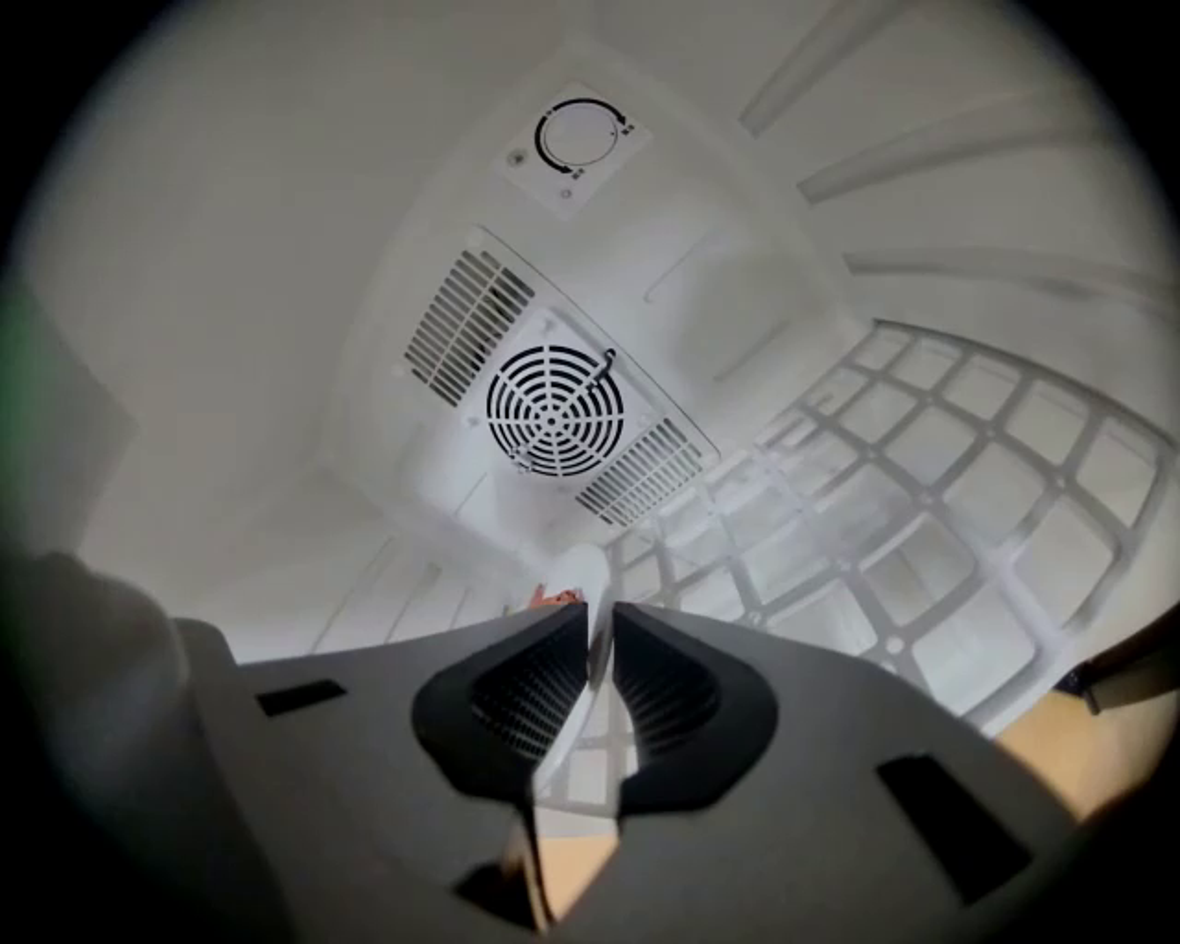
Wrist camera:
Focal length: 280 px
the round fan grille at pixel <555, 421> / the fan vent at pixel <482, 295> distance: 7.9 cm
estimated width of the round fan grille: 7.7 cm
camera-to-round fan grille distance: 15.1 cm
